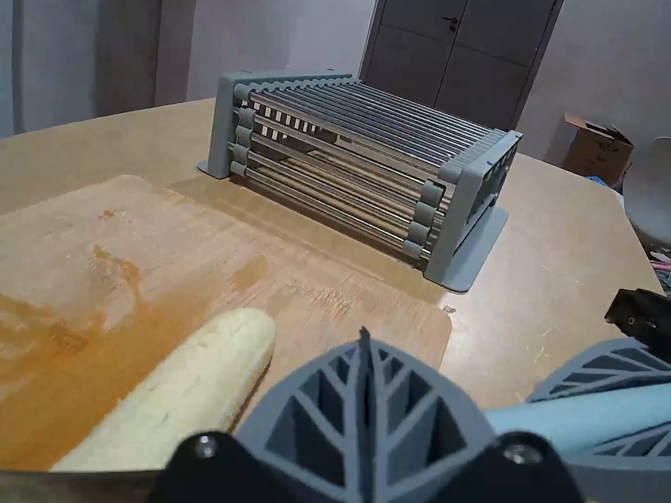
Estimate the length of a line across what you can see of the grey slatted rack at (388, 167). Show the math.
Physical span ≈ 31.4 cm
Edges: (213, 116), (506, 219)
Span in the image = sqrt((506 - 213)^2 + (219 - 116)^2) = 311 px
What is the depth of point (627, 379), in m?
0.14
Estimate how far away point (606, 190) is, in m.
0.76
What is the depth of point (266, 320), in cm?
19.5
